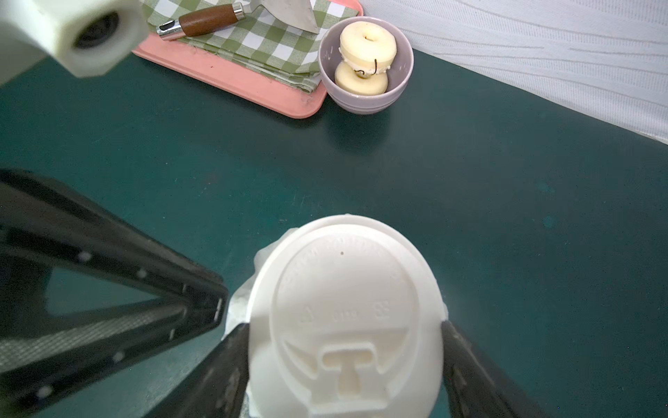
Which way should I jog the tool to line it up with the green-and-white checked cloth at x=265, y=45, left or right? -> Left, that's it.
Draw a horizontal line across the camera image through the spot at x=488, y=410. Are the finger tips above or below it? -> In the camera image, the finger tips are above the spot at x=488, y=410.
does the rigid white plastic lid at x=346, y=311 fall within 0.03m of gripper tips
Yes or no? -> Yes.
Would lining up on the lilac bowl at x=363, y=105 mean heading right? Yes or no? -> Yes.
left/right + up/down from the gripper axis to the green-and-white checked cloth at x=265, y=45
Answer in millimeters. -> Go 114mm left and 134mm up.
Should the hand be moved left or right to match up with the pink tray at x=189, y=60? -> Should be left.
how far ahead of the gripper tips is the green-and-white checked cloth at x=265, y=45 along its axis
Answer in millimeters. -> 366mm ahead.
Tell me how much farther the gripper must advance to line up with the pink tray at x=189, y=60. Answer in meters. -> The pink tray at x=189, y=60 is 0.343m ahead.
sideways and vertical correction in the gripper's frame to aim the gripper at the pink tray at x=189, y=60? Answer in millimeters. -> Move the gripper 226mm left and 114mm up.
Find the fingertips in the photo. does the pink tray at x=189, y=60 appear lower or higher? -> The pink tray at x=189, y=60 is higher in the photo.
